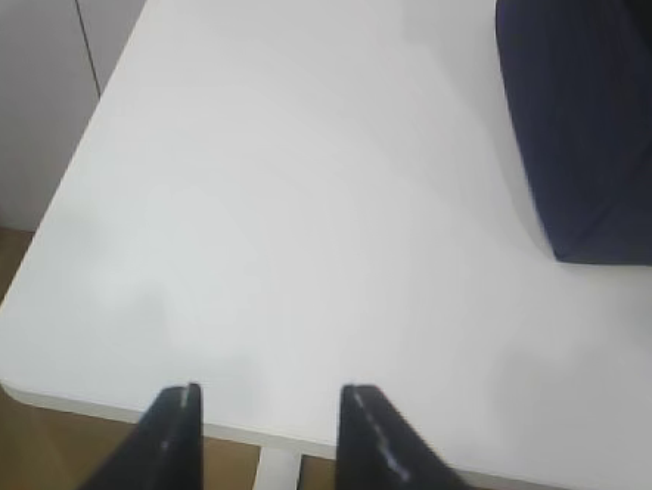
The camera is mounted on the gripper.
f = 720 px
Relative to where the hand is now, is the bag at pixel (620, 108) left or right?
right

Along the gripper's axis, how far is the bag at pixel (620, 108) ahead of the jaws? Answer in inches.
8.5 inches

